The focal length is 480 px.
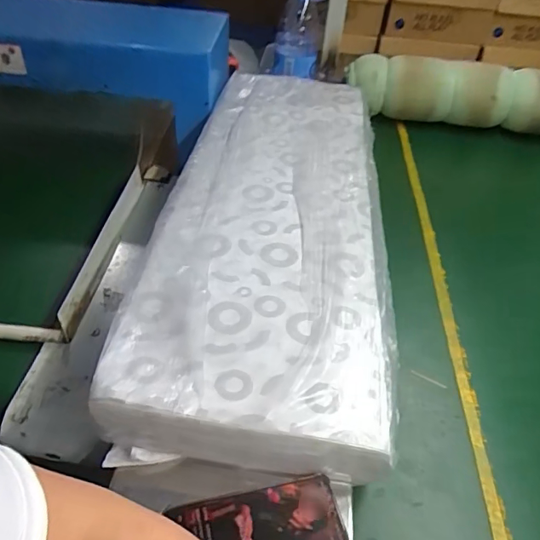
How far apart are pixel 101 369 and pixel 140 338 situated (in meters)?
0.059

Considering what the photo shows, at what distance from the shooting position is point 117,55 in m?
0.904

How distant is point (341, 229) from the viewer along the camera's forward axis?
67.7 cm

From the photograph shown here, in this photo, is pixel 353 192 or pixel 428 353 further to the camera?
pixel 353 192

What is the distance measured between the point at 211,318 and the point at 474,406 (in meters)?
0.346

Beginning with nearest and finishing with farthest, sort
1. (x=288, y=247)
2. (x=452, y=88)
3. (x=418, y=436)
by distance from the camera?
(x=418, y=436) → (x=288, y=247) → (x=452, y=88)

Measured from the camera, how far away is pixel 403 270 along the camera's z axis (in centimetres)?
82.2

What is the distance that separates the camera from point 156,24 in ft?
3.176

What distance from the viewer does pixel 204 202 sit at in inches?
27.13

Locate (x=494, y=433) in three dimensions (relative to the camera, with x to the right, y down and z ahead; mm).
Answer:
(271, 197, 580)

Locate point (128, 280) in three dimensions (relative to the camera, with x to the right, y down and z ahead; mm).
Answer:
(-232, 18, 779)

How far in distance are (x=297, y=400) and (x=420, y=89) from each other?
3.001ft

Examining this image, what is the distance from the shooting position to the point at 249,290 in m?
0.571

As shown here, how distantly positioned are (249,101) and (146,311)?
0.593m

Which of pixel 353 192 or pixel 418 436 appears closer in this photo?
pixel 418 436

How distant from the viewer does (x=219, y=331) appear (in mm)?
512

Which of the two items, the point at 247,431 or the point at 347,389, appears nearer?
the point at 247,431

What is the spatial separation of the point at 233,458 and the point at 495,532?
0.280 meters

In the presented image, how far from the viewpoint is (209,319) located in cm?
52.6

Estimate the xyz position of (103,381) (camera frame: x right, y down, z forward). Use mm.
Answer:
(-155, 103, 440)

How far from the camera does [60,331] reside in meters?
0.665

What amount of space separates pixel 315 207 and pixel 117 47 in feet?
1.663

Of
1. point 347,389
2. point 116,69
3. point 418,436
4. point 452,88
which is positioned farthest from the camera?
point 452,88
